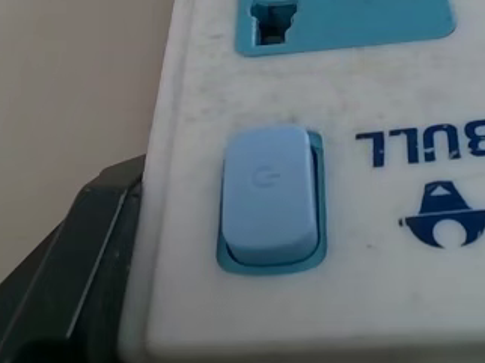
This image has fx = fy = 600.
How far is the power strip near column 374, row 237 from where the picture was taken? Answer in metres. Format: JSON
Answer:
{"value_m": 0.068}
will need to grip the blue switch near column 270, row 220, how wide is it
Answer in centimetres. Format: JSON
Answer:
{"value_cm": 1.1}
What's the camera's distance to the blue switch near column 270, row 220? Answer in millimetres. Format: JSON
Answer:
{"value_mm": 67}
